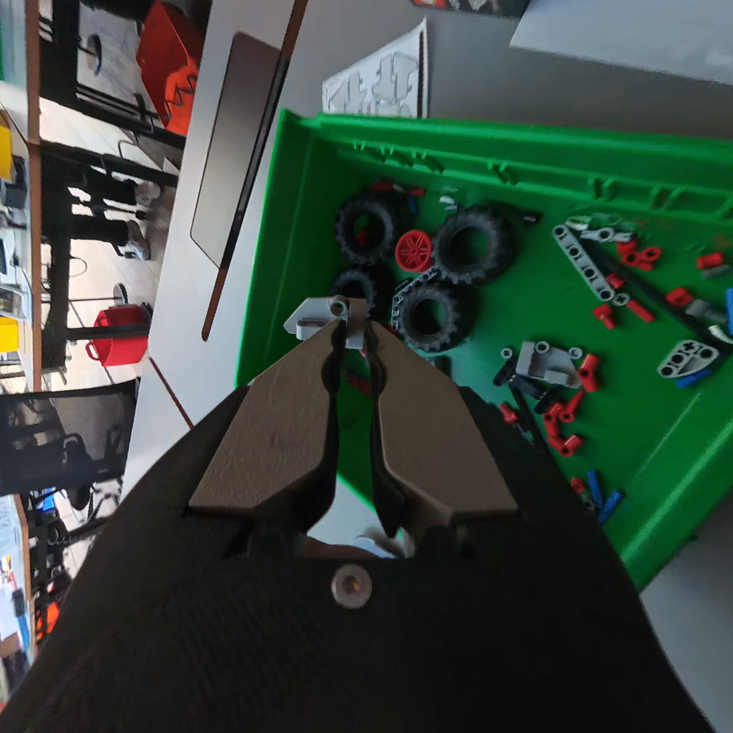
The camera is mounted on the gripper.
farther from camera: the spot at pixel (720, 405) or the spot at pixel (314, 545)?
spot at pixel (720, 405)
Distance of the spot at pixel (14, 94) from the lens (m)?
1.053
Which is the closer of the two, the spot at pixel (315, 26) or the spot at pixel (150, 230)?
spot at pixel (315, 26)
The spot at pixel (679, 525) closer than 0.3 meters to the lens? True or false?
True.
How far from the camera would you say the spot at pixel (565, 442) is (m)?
0.228
